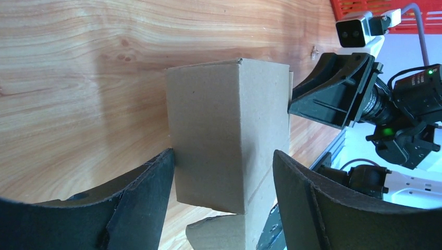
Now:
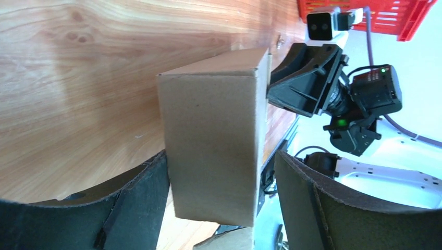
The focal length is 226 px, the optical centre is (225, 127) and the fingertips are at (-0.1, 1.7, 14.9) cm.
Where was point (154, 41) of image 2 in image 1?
[184, 57]
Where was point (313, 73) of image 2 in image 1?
[341, 84]
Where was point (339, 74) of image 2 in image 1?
[373, 82]
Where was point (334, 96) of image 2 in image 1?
[371, 105]
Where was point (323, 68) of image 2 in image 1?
[351, 78]
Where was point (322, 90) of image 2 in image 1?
[352, 102]
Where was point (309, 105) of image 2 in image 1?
[338, 117]
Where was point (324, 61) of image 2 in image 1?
[353, 71]
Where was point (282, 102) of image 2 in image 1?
[306, 116]
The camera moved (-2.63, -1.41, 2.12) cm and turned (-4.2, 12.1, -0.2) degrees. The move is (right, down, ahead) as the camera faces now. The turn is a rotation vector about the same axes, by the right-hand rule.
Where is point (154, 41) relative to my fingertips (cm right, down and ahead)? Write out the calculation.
Match in image 1: (184, 57)
Lens distortion: small
Corrected for the turn = (184, 57) rotated by (4.2, -12.1, 0.2) degrees = (130, 33)
Parallax in x = 130 - 154 = -24 px
Pixels from centre = 130 - 225 = -95 px
Depth = (focal length * move right - pixels from centre * move ahead) / parallax = (226 * (-2.63) - (-95) * 2.12) / (-24) = (-594.38 - (-201.4)) / (-24) = -392.98 / (-24) = 16.4 cm
Right of the camera = (x - centre x) * depth / focal length = (154 - 225) * 16.4 / 226 = -5.2 cm
Down from the camera = (y - centre y) * depth / focal length = (41 - 127) * 16.4 / 226 = -6.2 cm
From the fingertips = (right, down, depth) - fingertips = (-5.2, -6.2, 16.4) - (-0.1, 1.7, 14.9) = (-5.1, -7.9, 1.5) cm
Would the fingertips close on that exact spot? no
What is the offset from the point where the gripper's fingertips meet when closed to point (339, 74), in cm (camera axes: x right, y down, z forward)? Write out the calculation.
Match in image 1: (373, 82)
Lens distortion: small
Corrected for the turn = (373, 82) rotated by (4.2, -12.1, 0.2) degrees = (314, 71)
Parallax in x = 314 - 339 = -25 px
Pixels from centre = 314 - 225 = 89 px
Depth = (focal length * move right - pixels from centre * move ahead) / parallax = (226 * (-2.63) - 89 * 2.12) / (-25) = (-594.38 - 188.68) / (-25) = -783.06 / (-25) = 31.3 cm
Right of the camera = (x - centre x) * depth / focal length = (339 - 225) * 31.3 / 226 = 15.8 cm
Down from the camera = (y - centre y) * depth / focal length = (74 - 127) * 31.3 / 226 = -7.3 cm
From the fingertips = (right, down, depth) - fingertips = (15.8, -7.3, 31.3) - (-0.1, 1.7, 14.9) = (15.9, -9.0, 16.4) cm
Would the fingertips close on that exact spot? no
